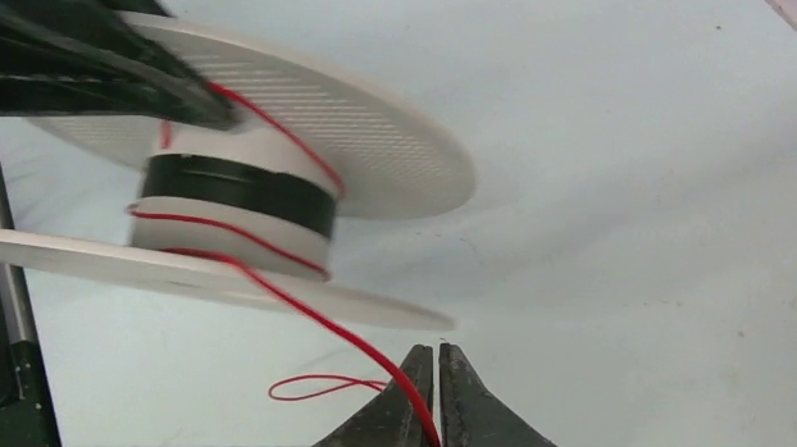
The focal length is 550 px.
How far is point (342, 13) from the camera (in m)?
0.516
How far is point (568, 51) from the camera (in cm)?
50.5
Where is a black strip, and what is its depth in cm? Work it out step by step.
Position in the image: (194, 177)
Endpoints: (146, 170), (335, 212)
Apparent size = √((335 - 146)² + (212 - 170)²) = 194 px
Real size ≈ 7.2 cm
Distance = focal length × real size / apparent size = 550 × 7.2 / 194 = 20.4 cm
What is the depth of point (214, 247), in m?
0.200
